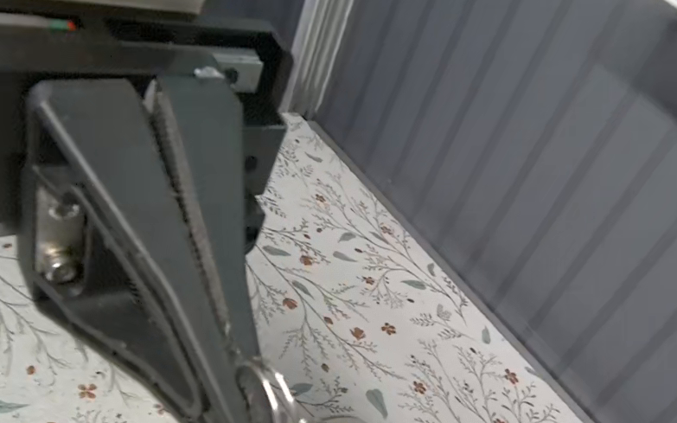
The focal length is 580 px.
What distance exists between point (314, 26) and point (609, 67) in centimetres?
43.3

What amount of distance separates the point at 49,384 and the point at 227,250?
1.199 ft

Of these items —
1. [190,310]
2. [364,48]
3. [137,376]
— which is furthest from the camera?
[364,48]

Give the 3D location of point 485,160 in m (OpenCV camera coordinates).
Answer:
(0.182, -0.054, 0.730)

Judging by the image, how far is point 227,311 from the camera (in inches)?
4.93

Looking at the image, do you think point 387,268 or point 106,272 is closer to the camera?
point 106,272

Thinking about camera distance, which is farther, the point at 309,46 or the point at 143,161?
the point at 309,46

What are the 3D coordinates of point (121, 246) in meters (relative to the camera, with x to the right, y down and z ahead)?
(-0.046, 0.008, 0.127)

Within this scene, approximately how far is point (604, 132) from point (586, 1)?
0.406 ft

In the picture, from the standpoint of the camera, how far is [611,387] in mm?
615

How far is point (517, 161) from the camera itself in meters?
0.69

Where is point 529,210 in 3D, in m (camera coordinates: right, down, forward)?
(0.225, 0.002, 0.686)

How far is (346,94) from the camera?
0.91 metres

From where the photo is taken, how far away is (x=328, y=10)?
0.89 m

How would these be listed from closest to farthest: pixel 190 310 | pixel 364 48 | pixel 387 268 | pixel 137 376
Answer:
1. pixel 190 310
2. pixel 137 376
3. pixel 387 268
4. pixel 364 48

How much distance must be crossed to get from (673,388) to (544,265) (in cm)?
18.7

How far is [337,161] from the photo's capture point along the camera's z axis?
847 millimetres

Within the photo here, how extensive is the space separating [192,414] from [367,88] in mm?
781

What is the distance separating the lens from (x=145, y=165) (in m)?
0.13

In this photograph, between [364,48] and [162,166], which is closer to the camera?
[162,166]

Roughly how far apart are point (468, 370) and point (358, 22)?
50.4cm

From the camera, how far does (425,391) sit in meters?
0.55

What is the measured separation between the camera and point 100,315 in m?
0.15
